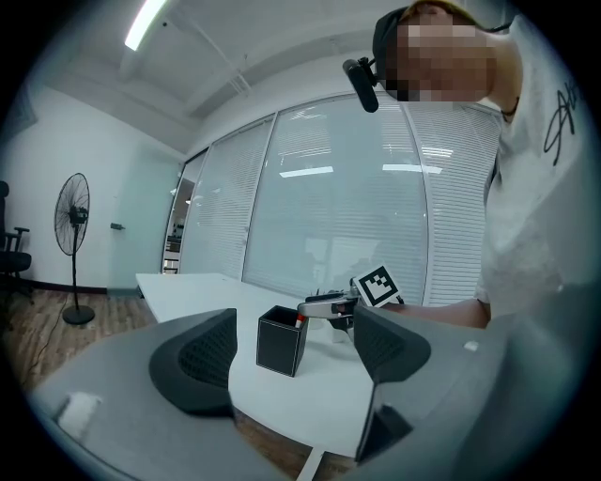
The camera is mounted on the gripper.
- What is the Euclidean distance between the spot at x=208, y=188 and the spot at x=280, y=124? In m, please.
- 1.008 m
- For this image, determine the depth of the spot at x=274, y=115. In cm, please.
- 113.0 cm
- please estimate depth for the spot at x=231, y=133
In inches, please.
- 55.4 in
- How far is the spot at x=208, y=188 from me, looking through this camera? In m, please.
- 1.355 m
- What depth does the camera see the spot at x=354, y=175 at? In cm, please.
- 74.8 cm
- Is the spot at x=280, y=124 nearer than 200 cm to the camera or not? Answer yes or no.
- yes
